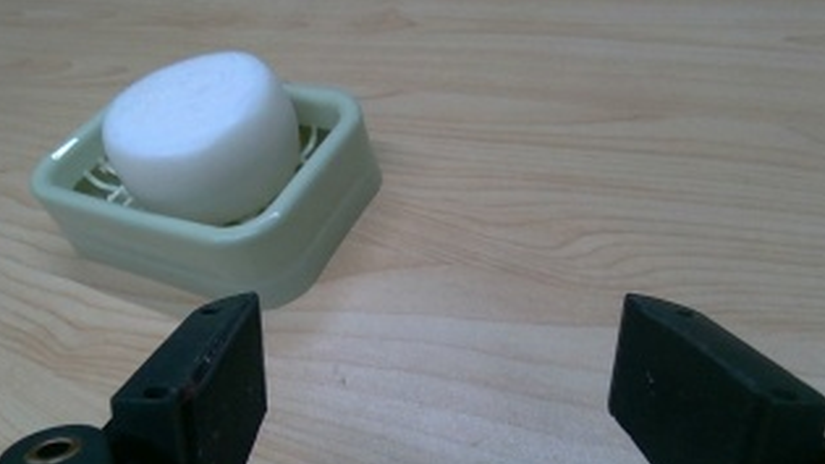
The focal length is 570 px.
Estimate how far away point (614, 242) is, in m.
0.19
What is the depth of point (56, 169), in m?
0.22
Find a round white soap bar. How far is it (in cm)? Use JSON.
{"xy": [202, 140], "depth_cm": 18.2}
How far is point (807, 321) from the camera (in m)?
0.16
